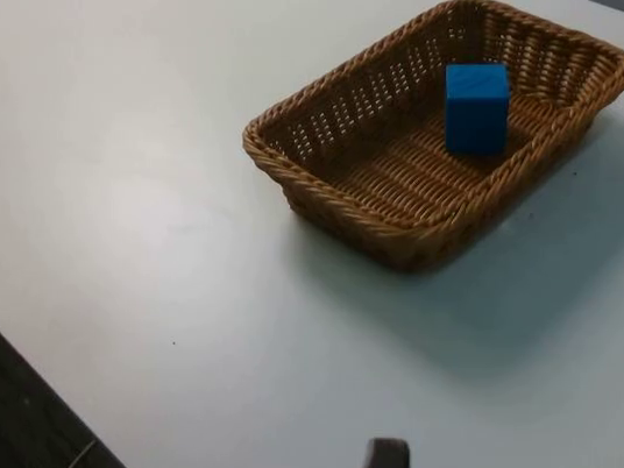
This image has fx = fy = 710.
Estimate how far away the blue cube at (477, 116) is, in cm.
59.2
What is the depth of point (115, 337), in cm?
51.4
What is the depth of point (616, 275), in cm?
52.7
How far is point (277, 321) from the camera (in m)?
0.515
